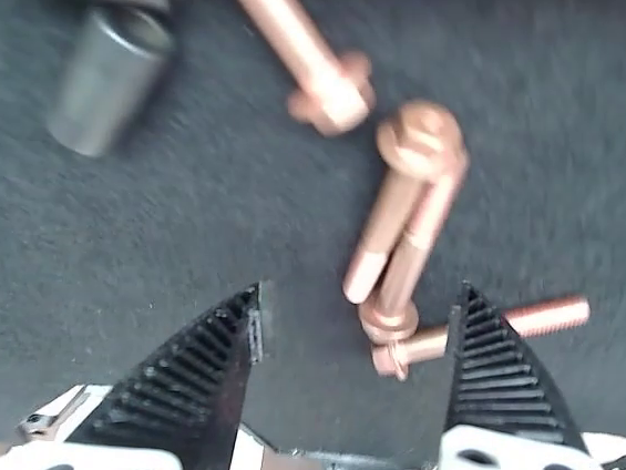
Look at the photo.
> The dark sleeve @ (106, 75) closer than 20 cm to the lens?
Yep
> Please report the distance between the lens and point (16, 94). Round it. Reply in plain English.
Seen from the camera, point (16, 94) lies at a depth of 13 cm.
> Which one is deeper in the image, point (98, 176) or point (237, 282)? Reply in plain English.
Ranking point (237, 282) and point (98, 176) by depth, the farther comes out as point (237, 282).
> Find which of point (185, 409) and point (140, 165) lies farther from the camera. Reply in plain English.
Between point (185, 409) and point (140, 165), the more distant from the lens is point (140, 165).
> Estimate, in the real 3D scene, the distance from the dark sleeve @ (106, 75) to point (98, 176). Round it. Reply in plain English.
The straight-line distance between the dark sleeve @ (106, 75) and point (98, 176) is 4 cm.
> distance camera point (537, 157)
Round it. Reply in plain English.
The z-distance from the camera to point (537, 157) is 12 cm.
> Need depth of point (442, 16) from the camera. Round it. Reply in plain English.
The distance between the lens and point (442, 16) is 10 cm.
